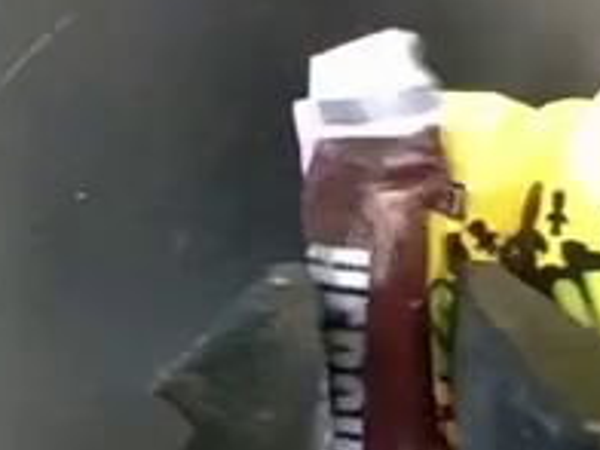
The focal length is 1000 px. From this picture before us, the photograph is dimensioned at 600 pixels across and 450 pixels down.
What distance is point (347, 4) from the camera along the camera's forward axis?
0.395ft

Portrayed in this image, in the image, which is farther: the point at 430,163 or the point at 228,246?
the point at 228,246

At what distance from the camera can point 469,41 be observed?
0.394 feet

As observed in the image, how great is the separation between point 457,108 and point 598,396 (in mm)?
41

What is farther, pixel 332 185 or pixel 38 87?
pixel 38 87

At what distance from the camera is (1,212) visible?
13.0 cm

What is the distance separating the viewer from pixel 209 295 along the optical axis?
13.0 centimetres

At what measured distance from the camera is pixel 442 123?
103 millimetres

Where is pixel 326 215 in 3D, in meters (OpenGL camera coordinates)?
(0.003, 0.001, -0.101)

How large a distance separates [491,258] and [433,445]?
20mm

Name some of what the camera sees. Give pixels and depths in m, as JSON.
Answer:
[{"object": "brown candy", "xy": [368, 420], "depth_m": 0.101}]

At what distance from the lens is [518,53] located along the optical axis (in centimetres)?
12.0

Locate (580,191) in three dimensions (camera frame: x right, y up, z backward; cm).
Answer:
(2.8, 0.4, -10.0)

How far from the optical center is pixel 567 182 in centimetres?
10.1

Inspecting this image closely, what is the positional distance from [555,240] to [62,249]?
6.4 centimetres

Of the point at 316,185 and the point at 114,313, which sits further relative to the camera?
the point at 114,313

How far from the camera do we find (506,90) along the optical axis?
121mm
